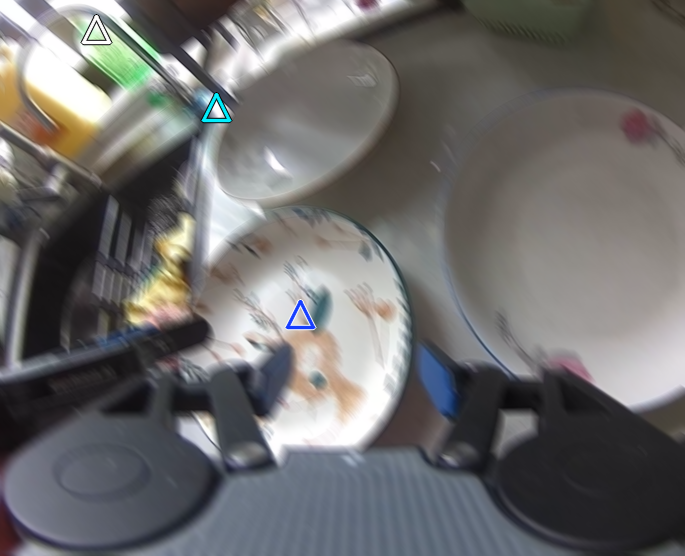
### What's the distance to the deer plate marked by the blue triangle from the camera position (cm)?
26.0

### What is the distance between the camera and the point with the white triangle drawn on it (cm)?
37.7

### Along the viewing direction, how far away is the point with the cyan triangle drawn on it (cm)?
42.0

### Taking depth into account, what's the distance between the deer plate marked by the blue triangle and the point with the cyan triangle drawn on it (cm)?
33.3

